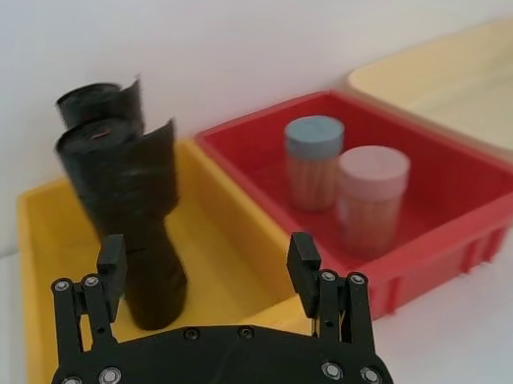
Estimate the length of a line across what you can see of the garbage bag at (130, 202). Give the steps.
True span ≈ 6.5 cm
Edge pixels: (91, 221), (177, 181)
Apparent span = √((177 - 91)² + (221 - 181)²) = 95 px
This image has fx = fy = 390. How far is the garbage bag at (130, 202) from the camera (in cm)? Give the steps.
Distance from the camera = focal length × true span / apparent span = 390 × 6.5 / 95 = 26.7 cm
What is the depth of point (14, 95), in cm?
34.3
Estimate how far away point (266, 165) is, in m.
0.49
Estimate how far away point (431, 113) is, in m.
0.56
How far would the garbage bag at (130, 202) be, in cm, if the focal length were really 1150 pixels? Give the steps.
Distance from the camera = focal length × true span / apparent span = 1150 × 6.5 / 95 = 78.7 cm
